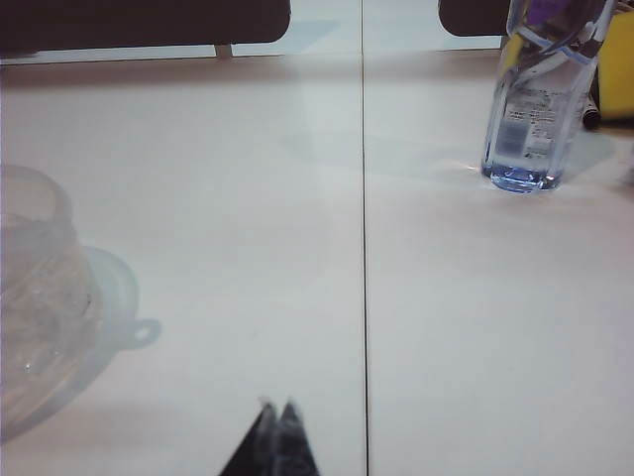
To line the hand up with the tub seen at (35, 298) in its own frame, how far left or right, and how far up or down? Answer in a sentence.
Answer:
To center the tub seen at (35, 298) on the tool axis, the gripper moves 13.4 cm to the left and 6.0 cm down.
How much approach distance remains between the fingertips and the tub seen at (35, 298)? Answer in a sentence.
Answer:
The along-axis distance from the fingertips to the tub seen at (35, 298) works out to 10.7 cm.
